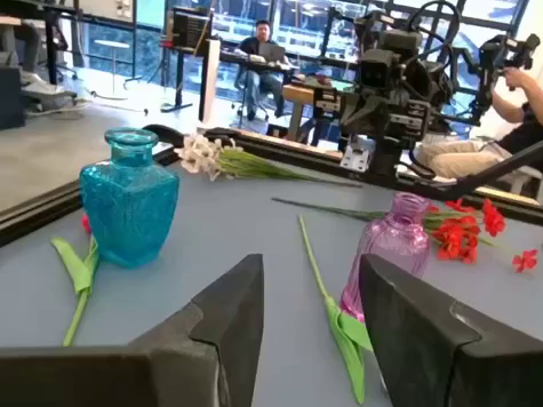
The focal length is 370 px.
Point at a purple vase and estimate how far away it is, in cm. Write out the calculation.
Pixel: (394, 239)
Endpoints: (358, 248), (422, 270)
Size in the image = √((422 − 358)² + (270 − 248)²) = 68 px
Real size ≈ 5.5 cm
Distance from the camera = focal length × real size / size in the image = 370 × 5.5 / 68 = 29.9 cm
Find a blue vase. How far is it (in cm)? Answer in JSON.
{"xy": [128, 185], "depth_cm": 32.5}
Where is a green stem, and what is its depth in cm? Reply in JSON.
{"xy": [85, 292], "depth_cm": 32.5}
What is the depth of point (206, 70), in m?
3.706
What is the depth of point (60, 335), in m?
0.285
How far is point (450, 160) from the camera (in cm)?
221.1
